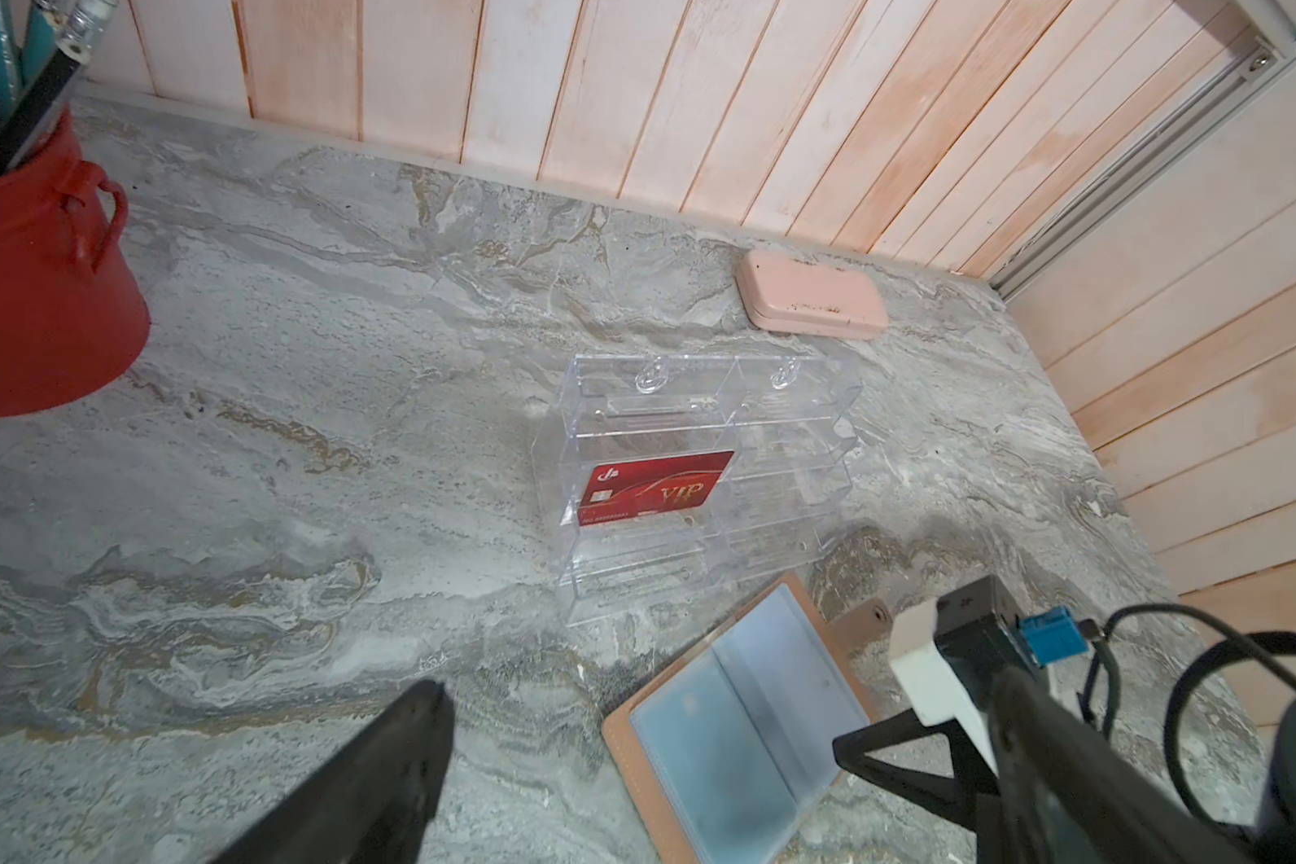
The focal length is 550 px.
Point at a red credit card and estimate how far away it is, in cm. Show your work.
Position in the image: (654, 485)
Edge pixels: (582, 496), (720, 474)
Span in the image = sqrt((720 - 582)^2 + (496 - 474)^2) = 140 px
True span ≈ 8.2 cm
Depth = focal length * true span / span in the image = 550 * 8.2 / 140 = 32.2 cm
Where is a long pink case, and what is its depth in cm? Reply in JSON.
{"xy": [806, 299], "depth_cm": 50.2}
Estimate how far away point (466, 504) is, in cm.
30.4
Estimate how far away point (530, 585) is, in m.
0.300
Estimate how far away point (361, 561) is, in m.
0.269
